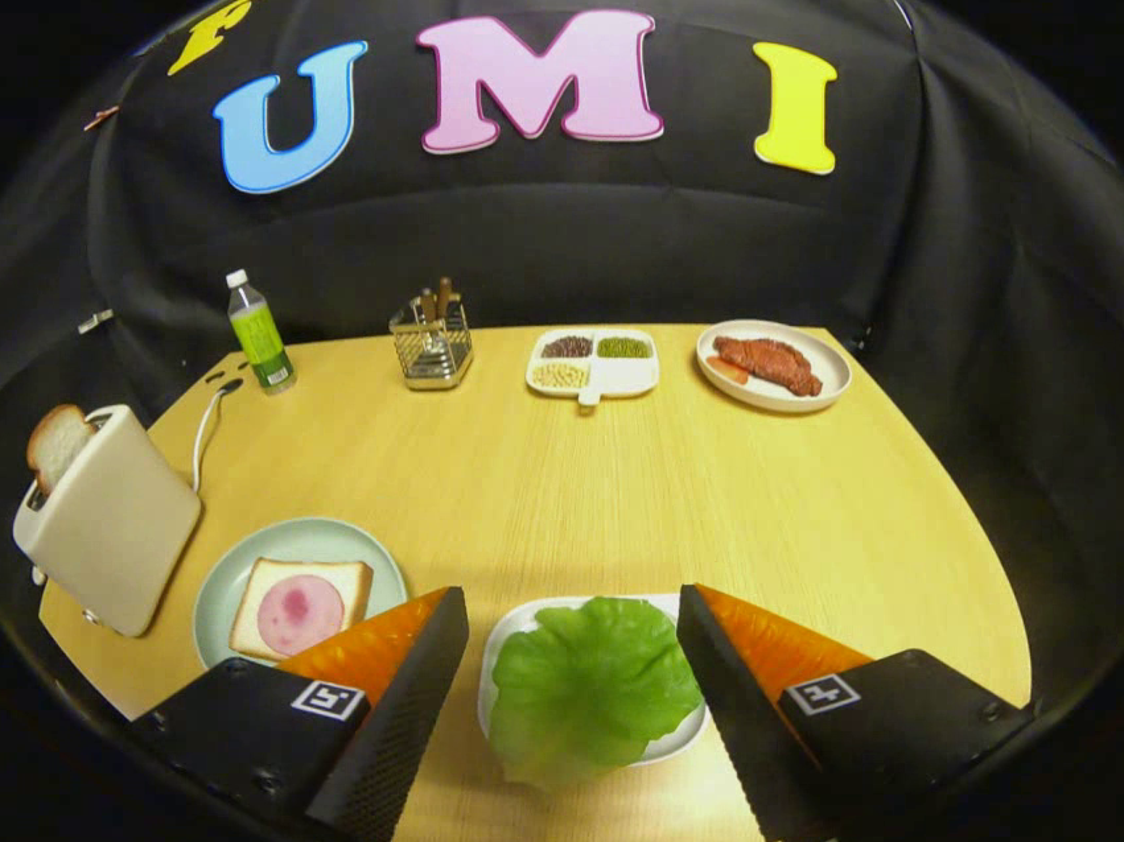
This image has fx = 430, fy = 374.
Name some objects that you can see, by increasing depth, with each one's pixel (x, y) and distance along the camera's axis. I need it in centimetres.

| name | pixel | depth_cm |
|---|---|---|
| green lettuce leaf | [581, 694] | 20.2 |
| bread slice | [280, 627] | 21.6 |
| ham slice | [299, 613] | 22.8 |
| white bowl | [519, 619] | 26.0 |
| green plastic bottle | [250, 316] | 46.7 |
| cooked meat | [778, 362] | 48.1 |
| white divided tray | [609, 378] | 49.6 |
| white bowl | [830, 364] | 49.8 |
| metal wire basket | [437, 354] | 50.7 |

